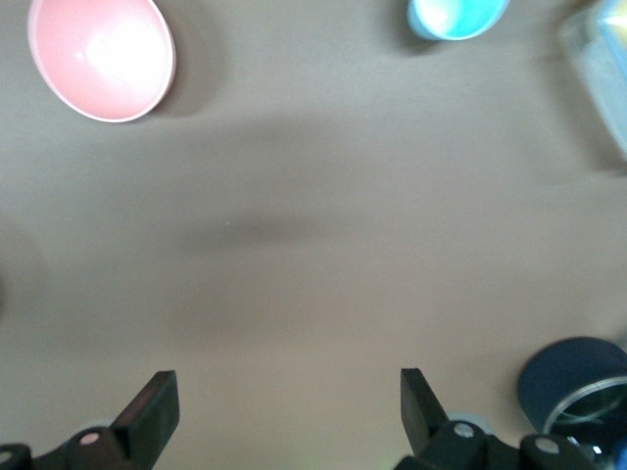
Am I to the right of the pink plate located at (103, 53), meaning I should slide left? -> yes
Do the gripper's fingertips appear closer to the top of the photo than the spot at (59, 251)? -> no
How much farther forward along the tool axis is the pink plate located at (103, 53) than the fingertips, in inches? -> 10.5 in
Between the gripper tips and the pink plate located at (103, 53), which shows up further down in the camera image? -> the gripper tips
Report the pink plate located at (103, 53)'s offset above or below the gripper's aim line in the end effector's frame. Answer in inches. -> up 8.9 in
